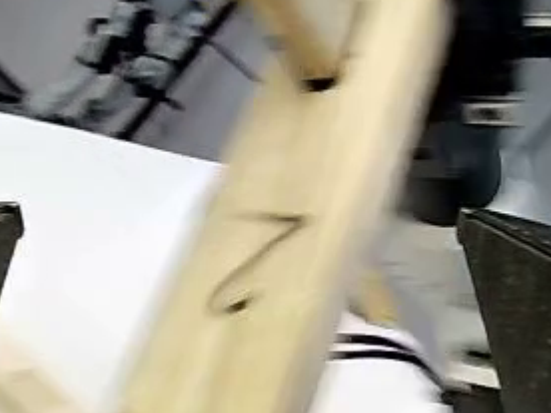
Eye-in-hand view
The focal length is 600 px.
Question: If you measured straight from the spot at (382, 56) to the spot at (328, 220) with a ruler, what would you get?
Answer: Estimated: 4.6 cm.

Question: How far is the spot at (484, 108) from where the picture was taken?
Answer: Approximately 20.7 cm.

Question: depth of the spot at (272, 270)
Answer: Somewhere near 13.0 cm.

Question: Hey, which is nearer the camera, the spot at (550, 242) or the spot at (382, 56)?
Answer: The spot at (550, 242), I think.

Question: Tell me the distance between the camera and the spot at (328, 220).
Answer: 13.1 cm, roughly.

